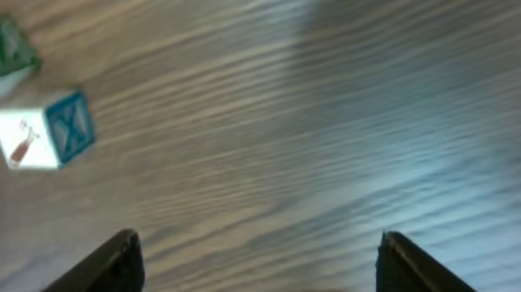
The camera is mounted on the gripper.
How far are the pincers' tips from the leaf-marked block at pixel (42,125) (centimeters)? Round it. Reply in plain English.
Roughly 14 cm.
